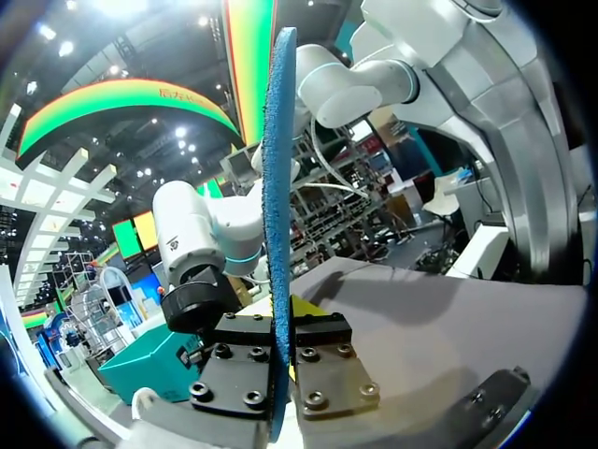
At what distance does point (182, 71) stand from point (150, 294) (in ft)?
22.174

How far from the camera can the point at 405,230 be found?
8.697 feet

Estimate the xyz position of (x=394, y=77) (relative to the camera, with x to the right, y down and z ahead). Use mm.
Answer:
(228, -324, 303)

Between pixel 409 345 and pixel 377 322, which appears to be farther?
pixel 377 322

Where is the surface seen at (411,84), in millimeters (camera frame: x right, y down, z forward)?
(285, -331, 318)

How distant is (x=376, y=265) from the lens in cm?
57.5

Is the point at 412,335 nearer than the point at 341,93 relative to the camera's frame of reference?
Yes

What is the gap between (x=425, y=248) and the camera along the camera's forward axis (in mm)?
1871

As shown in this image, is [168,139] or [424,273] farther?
[168,139]

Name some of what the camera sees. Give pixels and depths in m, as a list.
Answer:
- insole (278, 186): 0.070 m

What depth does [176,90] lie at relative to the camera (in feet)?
10.659

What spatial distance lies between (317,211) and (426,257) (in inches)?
56.51

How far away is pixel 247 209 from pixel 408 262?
2.064 metres

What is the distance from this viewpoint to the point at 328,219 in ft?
8.384

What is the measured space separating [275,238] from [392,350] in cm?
28.9

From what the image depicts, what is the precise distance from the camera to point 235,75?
3.523 metres

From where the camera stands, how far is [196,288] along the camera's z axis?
170 millimetres

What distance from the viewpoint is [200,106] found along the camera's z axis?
402.6 centimetres
